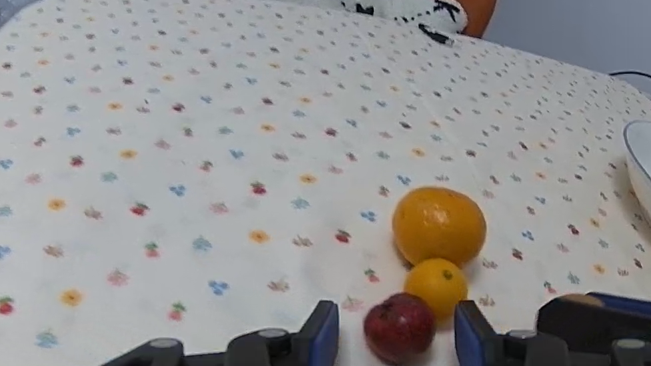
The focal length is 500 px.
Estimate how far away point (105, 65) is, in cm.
26.4
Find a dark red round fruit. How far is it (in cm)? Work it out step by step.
Position in the image: (399, 325)
Endpoints: (367, 344), (432, 311)
Apparent size = √((432 − 367)² + (344 − 311)²) = 73 px
Actual size ≈ 2.5 cm
Distance from the camera = focal length × actual size / apparent size = 500 × 2.5 / 73 = 17.1 cm
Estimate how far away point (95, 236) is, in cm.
16.4
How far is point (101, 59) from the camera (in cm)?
26.8
